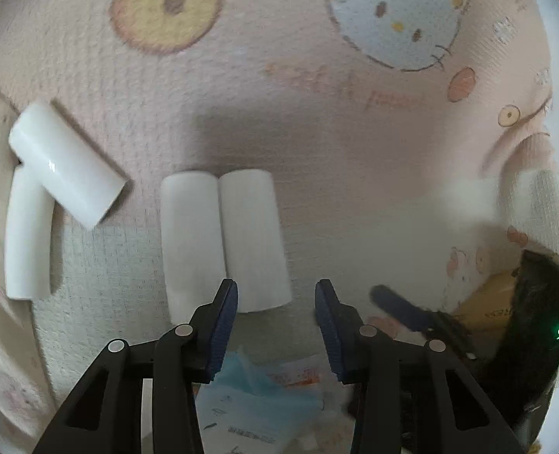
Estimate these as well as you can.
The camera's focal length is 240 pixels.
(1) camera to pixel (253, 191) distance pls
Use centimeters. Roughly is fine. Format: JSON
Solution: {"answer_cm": 17}
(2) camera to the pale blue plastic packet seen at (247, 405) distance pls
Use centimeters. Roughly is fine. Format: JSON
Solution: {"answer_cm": 12}
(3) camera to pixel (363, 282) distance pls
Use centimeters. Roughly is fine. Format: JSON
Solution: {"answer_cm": 22}
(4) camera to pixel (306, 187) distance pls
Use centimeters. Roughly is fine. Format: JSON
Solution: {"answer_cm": 22}
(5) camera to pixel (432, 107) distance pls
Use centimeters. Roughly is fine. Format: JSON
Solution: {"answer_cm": 23}
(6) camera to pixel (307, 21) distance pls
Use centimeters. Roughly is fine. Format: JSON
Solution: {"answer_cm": 12}
